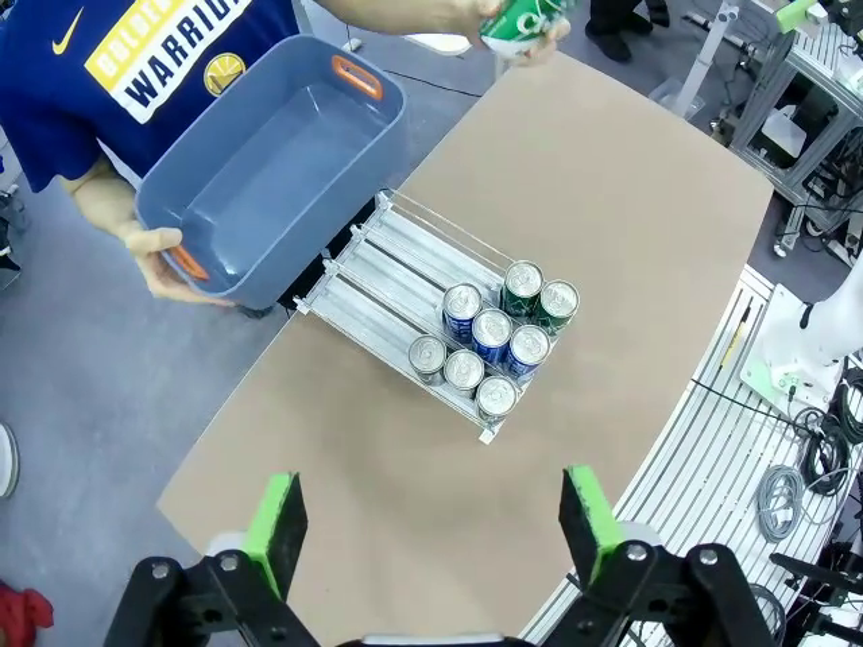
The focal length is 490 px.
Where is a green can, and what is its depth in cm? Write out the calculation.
Position in the image: (558, 297)
Edges: (541, 292), (571, 319)
Span in the image = √((571 − 541)² + (319 − 292)²) = 40 px
Physical span ≈ 5.3 cm
Distance from the camera = focal length × physical span / span in the image = 490 × 5.3 / 40 = 64.9 cm
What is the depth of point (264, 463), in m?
0.725
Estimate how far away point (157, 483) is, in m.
1.587
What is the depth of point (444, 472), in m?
0.704
